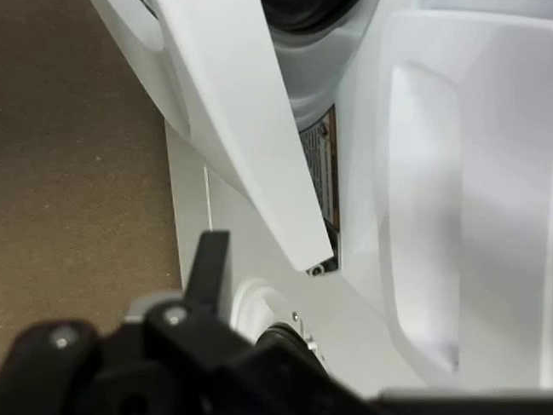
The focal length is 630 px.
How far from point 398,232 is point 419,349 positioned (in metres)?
0.046

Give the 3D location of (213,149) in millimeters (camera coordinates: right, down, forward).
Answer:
(-28, -26, 279)

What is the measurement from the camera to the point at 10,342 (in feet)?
3.153

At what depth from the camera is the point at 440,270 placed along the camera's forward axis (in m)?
0.231

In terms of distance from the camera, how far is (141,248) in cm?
98.1

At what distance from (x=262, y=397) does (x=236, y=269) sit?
56.7 centimetres

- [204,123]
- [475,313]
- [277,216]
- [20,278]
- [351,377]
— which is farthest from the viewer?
[20,278]

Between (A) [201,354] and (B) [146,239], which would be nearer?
(A) [201,354]

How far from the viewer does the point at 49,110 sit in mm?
870

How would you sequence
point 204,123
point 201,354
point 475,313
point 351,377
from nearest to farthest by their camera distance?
point 201,354 → point 475,313 → point 204,123 → point 351,377

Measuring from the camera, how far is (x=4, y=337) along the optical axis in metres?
0.955

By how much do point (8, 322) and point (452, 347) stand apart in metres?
0.865

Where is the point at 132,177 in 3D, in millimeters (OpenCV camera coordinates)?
(-216, -45, 937)

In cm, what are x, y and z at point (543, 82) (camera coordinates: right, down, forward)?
(7.0, -3.3, 16.3)

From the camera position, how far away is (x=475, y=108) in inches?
7.49

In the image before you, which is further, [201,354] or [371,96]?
[371,96]

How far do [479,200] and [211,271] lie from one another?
0.330ft

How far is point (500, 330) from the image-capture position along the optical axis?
7.75 inches

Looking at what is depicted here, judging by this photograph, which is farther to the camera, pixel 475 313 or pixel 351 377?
pixel 351 377

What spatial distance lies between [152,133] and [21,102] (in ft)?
0.598

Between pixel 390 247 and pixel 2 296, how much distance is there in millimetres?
821

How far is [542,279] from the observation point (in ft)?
0.577

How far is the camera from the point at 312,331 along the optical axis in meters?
0.483
